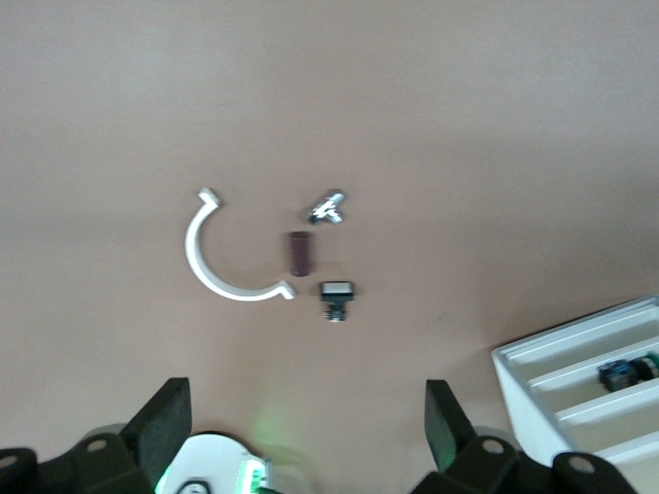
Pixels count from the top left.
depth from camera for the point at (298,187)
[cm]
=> 56
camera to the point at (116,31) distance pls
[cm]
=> 48
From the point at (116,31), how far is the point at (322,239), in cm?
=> 37
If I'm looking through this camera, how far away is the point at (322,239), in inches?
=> 23
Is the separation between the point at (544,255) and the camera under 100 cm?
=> yes
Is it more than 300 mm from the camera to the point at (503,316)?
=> yes
